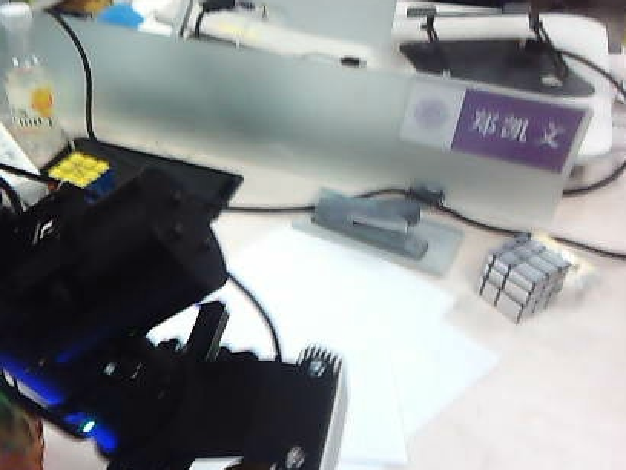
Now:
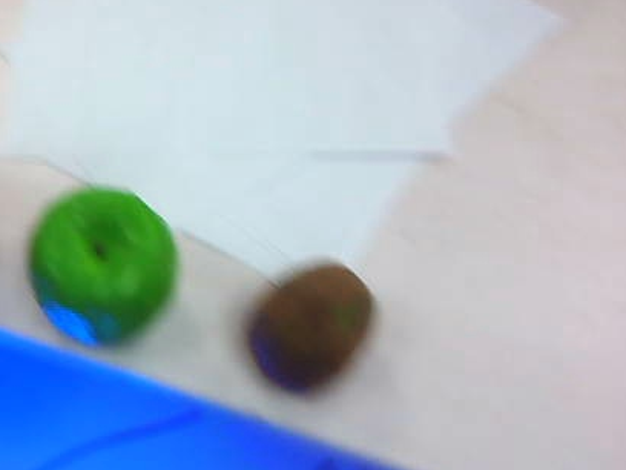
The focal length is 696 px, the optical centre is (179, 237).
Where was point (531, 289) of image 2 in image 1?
out of view
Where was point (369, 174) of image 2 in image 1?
out of view
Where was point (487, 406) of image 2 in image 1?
out of view
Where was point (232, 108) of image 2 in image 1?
hidden
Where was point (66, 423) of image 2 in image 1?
out of view
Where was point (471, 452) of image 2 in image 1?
out of view
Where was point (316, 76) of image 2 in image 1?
hidden
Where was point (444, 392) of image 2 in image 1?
out of view
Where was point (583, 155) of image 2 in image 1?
out of view
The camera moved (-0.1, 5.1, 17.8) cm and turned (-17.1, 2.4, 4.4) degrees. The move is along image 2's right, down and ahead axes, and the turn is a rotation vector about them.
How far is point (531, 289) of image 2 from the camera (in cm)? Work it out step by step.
Same point in image 1: out of view, so can't triangulate
Estimated depth ≈ 39.8 cm
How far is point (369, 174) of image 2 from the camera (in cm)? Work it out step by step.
Same point in image 1: out of view, so can't triangulate
Estimated depth ≈ 44.6 cm
